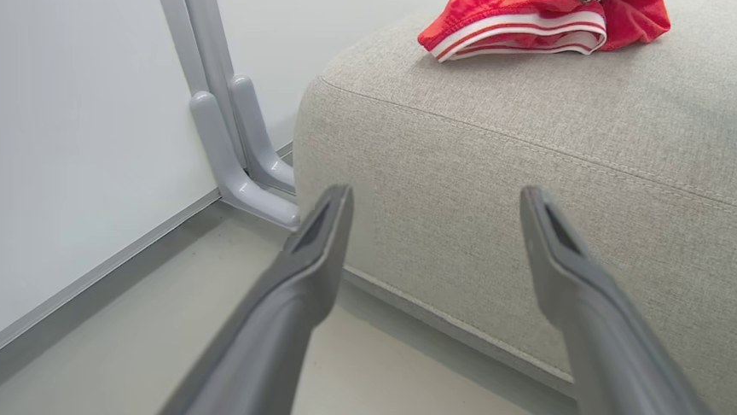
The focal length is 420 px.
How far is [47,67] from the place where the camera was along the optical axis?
444 millimetres

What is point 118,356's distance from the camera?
543 millimetres

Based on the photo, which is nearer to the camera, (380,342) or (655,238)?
(655,238)

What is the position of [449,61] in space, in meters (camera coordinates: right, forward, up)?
(0.074, 0.371, 0.134)

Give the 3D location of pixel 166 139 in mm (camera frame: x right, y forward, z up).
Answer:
(-264, 583, 90)

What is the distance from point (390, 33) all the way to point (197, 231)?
44.7 cm

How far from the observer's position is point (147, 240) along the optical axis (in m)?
0.615

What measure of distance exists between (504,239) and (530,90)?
0.123m

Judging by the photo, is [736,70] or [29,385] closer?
[736,70]

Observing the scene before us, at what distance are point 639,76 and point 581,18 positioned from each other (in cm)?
7.0

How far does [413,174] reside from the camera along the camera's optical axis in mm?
354

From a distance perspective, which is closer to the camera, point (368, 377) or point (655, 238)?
point (655, 238)

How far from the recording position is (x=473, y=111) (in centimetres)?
33.0

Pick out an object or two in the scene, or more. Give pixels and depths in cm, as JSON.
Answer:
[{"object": "grey post", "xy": [204, 8], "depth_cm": 55.4}, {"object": "pale wall", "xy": [6, 96], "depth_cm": 42.5}]

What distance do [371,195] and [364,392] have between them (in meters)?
0.235

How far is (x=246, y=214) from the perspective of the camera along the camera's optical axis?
2.389ft

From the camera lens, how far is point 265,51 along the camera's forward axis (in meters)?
0.653

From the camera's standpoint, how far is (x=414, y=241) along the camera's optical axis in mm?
387
